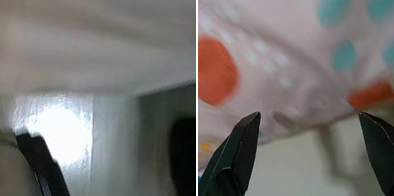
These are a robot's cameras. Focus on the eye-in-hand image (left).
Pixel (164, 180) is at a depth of 59.8 cm.
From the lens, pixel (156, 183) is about 59.4 cm away.
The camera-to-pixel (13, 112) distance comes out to 54.7 cm.
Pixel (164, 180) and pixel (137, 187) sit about 4.6 cm from each other.
